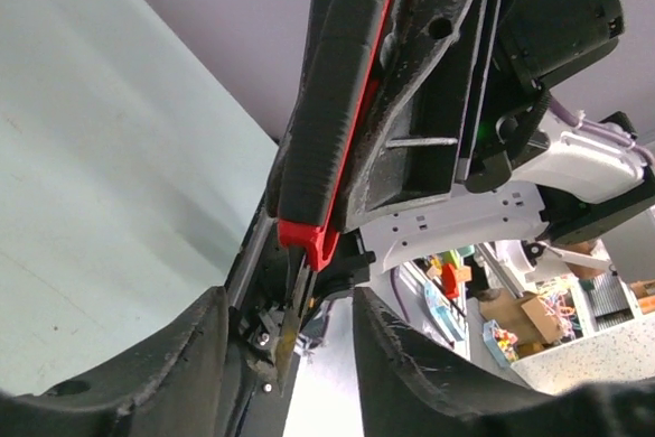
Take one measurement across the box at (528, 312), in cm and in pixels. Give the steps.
Real size ≈ 34.0 cm
Edges: (510, 331), (541, 300)
Size in pixels = √((541 - 510)² + (331 - 300)²) = 44 px
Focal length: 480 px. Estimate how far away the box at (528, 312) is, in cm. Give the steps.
Depth = focal length · real size / size in pixels = 480 · 34.0 / 44 = 370.9 cm
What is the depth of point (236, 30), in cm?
71.9
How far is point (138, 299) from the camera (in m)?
0.469
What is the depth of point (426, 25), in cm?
16.2
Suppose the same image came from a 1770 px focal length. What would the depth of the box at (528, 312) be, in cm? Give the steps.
Depth = focal length · real size / size in pixels = 1770 · 34.0 / 44 = 1367.7 cm
